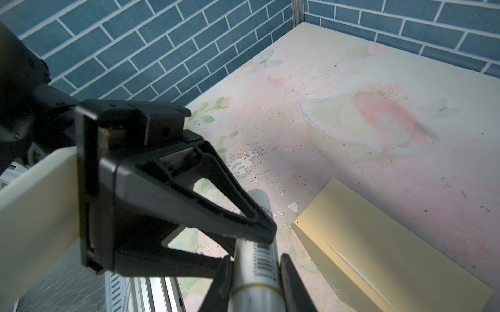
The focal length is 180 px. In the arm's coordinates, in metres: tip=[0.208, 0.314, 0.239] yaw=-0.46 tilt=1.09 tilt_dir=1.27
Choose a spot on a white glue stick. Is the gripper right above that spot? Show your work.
White glue stick: pixel (256, 290)
Where the gripper would land: (252, 264)
Error right in the image ≈ 0.007 m
Error up in the image ≈ -0.011 m
Image right, in the arm's axes = (cos(yaw), sin(yaw)) = (cos(-0.46), sin(-0.46)) = (0.896, -0.444)
Image up, in the arm's axes = (-sin(yaw), cos(yaw)) = (0.444, 0.896)
Move = error right × image right + error up × image up = 0.007 × (0.896, -0.444) + (-0.011) × (0.444, 0.896) = (0.001, -0.013) m
New position = tip + move = (0.208, 0.314) + (0.001, -0.013) = (0.209, 0.301) m
Distance to move = √(0.001² + (-0.013)²) = 0.013 m
Lined up (within 0.02 m)? 0.013 < 0.02, so yes
